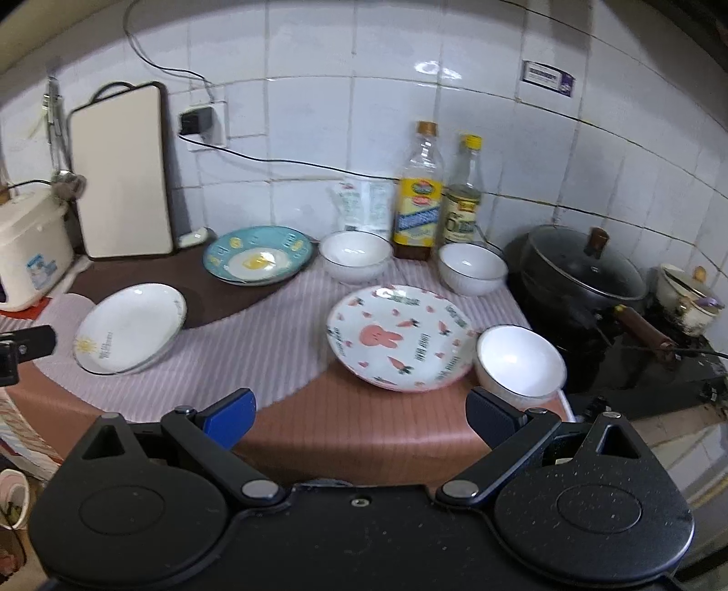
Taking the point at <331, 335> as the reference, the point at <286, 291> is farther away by 119 mm.
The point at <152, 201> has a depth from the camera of 561 mm.
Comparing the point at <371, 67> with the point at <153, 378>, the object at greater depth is the point at <371, 67>.
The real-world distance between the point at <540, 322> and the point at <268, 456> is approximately 479 mm.
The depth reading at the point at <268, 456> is 348 mm.
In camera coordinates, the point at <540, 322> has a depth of 529 mm.
